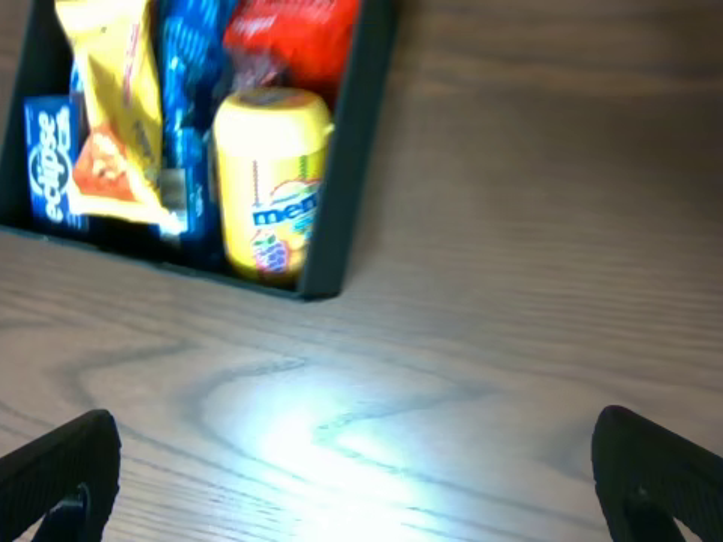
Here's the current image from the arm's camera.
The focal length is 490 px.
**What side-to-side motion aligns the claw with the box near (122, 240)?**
Left: 13.9 centimetres

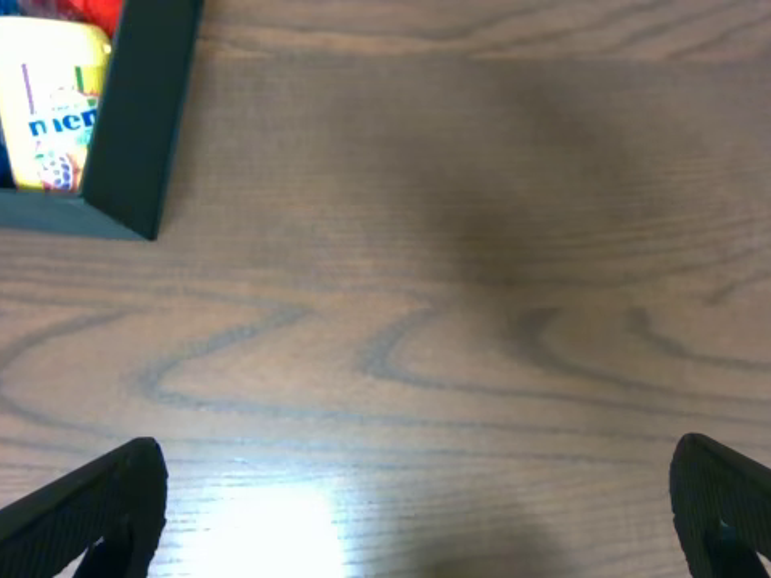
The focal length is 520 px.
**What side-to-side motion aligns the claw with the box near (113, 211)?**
Left: 16.4 centimetres

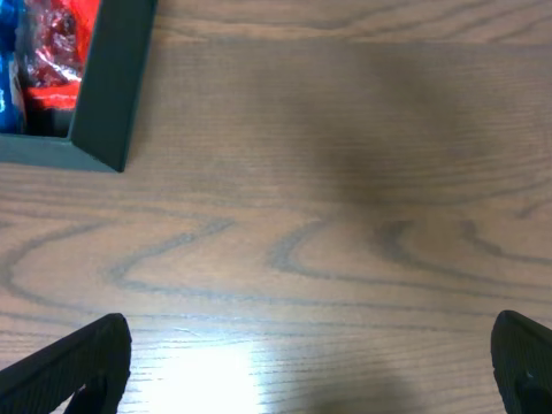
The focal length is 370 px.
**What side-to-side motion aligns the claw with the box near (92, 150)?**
Left: 16.3 centimetres

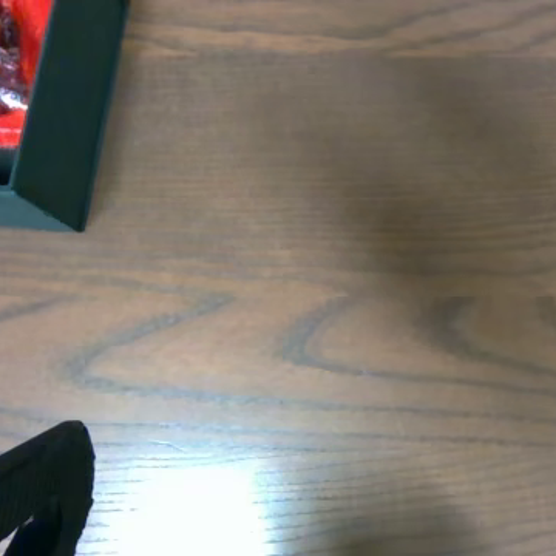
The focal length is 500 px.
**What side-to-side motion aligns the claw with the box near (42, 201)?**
Left: 16.3 centimetres

